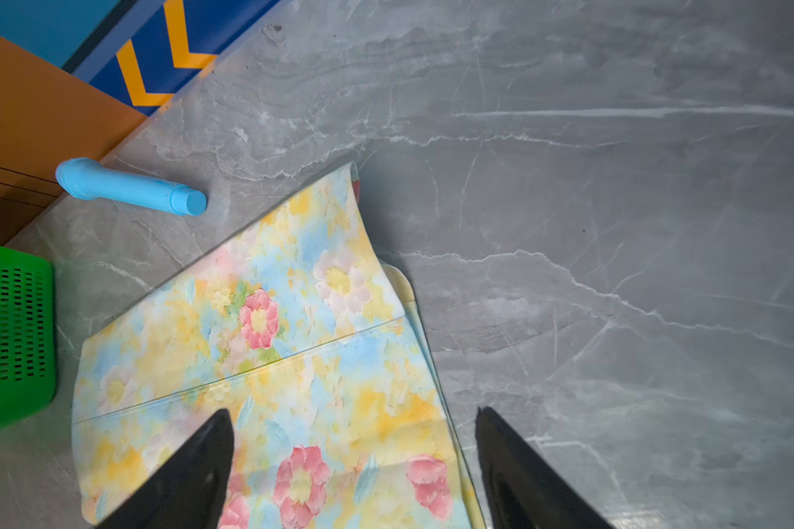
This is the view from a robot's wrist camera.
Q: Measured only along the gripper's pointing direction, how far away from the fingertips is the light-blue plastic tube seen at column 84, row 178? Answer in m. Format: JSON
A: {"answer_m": 0.299}
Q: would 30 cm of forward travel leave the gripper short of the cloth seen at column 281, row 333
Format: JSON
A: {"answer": false}
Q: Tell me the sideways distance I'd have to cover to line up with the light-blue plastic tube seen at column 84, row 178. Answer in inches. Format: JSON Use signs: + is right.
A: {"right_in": -12.4}
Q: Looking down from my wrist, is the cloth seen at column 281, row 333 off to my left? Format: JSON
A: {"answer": true}
